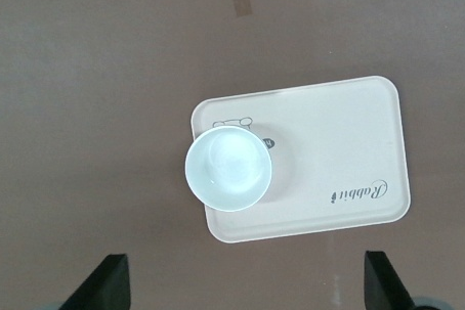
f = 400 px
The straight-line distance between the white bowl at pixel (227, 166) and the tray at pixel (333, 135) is 16 cm.
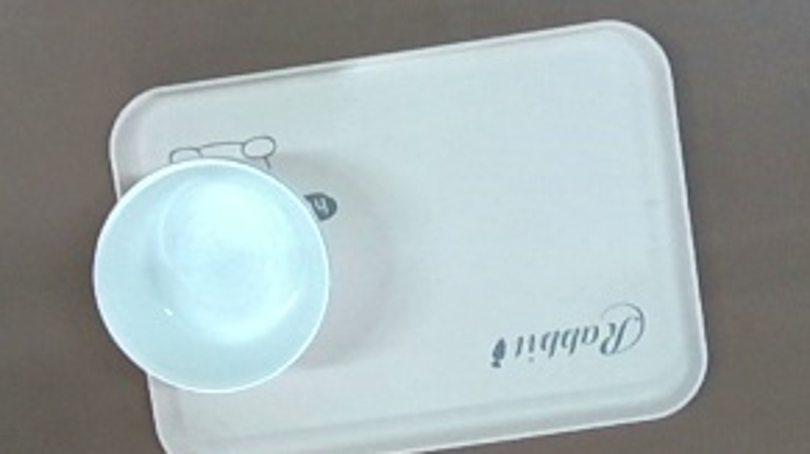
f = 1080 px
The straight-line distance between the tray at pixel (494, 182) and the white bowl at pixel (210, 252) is 16 cm.
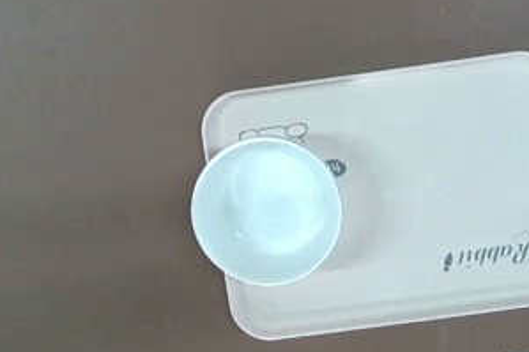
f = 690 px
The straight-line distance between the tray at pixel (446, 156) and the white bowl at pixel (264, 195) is 16 cm.
